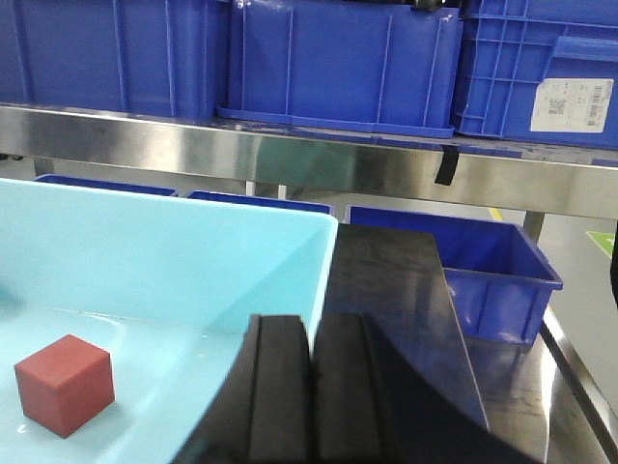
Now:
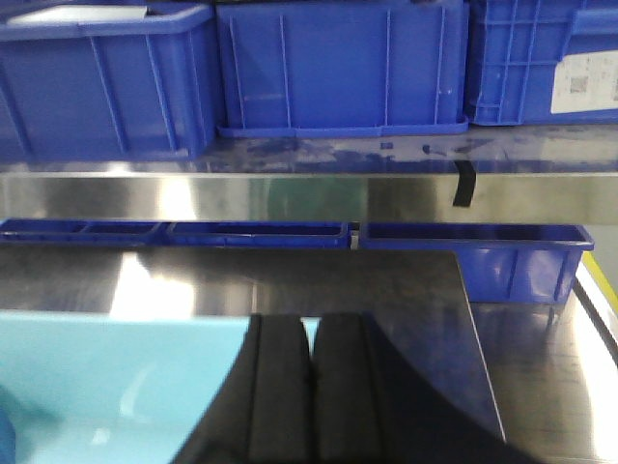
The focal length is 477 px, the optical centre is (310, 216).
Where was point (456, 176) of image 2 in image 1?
[440, 153]
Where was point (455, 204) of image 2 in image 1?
[437, 181]
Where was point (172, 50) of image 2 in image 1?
[187, 19]
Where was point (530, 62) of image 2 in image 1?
[514, 79]
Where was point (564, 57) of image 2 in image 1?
[545, 79]
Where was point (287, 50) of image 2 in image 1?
[293, 41]
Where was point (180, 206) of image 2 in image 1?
[172, 157]
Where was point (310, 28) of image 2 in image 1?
[317, 23]
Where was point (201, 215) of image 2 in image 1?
[192, 168]
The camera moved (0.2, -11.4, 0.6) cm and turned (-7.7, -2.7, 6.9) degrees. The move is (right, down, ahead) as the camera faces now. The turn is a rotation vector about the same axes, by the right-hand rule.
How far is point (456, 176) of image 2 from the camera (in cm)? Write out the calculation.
Match in image 1: (440, 153)
Lens distortion: small
Corrected for the turn = (440, 153) rotated by (7.7, 2.7, -6.9) degrees = (456, 67)
Disparity in y = 67 - 176 = -109 px
Pixels from centre = 67 - 216 = -149 px
Depth = (focal length × move down - pixels from centre × move ahead) / disparity = (477 × (-11.4) - (-149) × 0.6) / (-109) = (-5437.8 - (-89.4)) / (-109) = -5348.4 / (-109) = 49.1 cm
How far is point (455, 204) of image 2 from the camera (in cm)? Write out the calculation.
Match in image 1: (437, 181)
Lens distortion: small
Corrected for the turn = (437, 181) rotated by (7.7, 2.7, -6.9) degrees = (455, 98)
Disparity in y = 98 - 204 = -106 px
Pixels from centre = 98 - 216 = -118 px
Depth = (focal length × move down - pixels from centre × move ahead) / disparity = (477 × (-11.4) - (-118) × 0.6) / (-106) = (-5437.8 - (-70.8)) / (-106) = -5367 / (-106) = 50.6 cm
